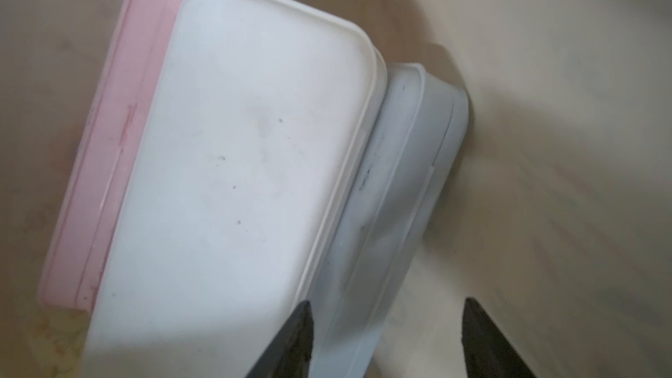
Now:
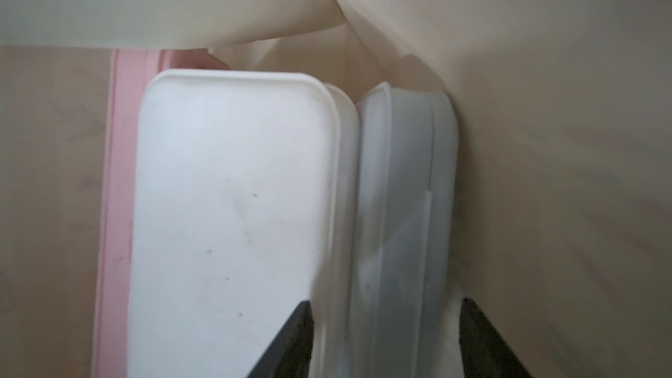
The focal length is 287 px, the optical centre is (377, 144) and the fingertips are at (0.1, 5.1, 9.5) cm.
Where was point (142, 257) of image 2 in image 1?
[152, 150]
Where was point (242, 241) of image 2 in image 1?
[257, 158]
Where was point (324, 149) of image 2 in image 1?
[355, 100]
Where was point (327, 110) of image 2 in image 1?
[368, 66]
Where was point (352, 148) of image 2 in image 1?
[377, 107]
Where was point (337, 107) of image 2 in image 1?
[376, 68]
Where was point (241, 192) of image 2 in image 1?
[268, 114]
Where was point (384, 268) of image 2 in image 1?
[379, 216]
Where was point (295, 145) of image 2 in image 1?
[331, 87]
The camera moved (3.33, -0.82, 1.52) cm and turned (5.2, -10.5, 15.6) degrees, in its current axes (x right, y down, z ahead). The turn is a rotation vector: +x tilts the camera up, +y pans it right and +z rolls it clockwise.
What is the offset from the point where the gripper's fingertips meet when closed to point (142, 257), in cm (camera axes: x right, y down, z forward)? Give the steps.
In image 1: (152, 150)
Lens distortion: small
Without the rotation = (152, 150) rotated by (-5.2, 10.5, -15.6) degrees = (236, 222)
Parallax in x = 236 − 142 = 94 px
Pixels from centre = 236 − 377 = -141 px
Depth = (focal length × move right − pixels from centre × move ahead) / parallax = (287 × 3.33 − (-141) × 1.52) / 94 = (955.71 − (-214.32)) / 94 = 1170.03 / 94 = 12.4 cm
Right of the camera ≈ -10.2 cm
Down from the camera ≈ 4.5 cm
From the fingertips = (right, down, depth) − fingertips = (-10.2, 4.5, 12.4) − (0.1, 5.1, 9.5) = (-10.3, -0.6, 2.9) cm
Between the fingers? no
